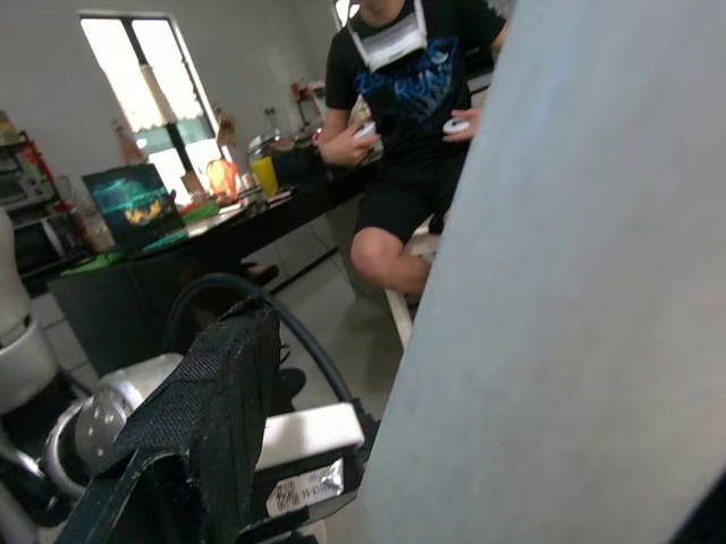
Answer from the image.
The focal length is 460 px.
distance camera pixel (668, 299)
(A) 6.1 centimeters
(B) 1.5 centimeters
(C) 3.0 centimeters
A
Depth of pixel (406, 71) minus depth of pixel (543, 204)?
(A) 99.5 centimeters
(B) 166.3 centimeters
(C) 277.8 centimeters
A
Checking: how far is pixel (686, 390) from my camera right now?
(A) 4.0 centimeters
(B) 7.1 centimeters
B
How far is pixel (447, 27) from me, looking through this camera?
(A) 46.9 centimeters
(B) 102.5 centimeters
B
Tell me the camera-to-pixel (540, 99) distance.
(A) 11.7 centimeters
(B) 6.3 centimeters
B
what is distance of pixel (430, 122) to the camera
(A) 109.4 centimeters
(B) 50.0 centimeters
A
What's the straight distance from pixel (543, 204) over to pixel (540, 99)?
1.5 centimeters
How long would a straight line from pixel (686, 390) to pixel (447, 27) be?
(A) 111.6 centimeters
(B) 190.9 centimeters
A
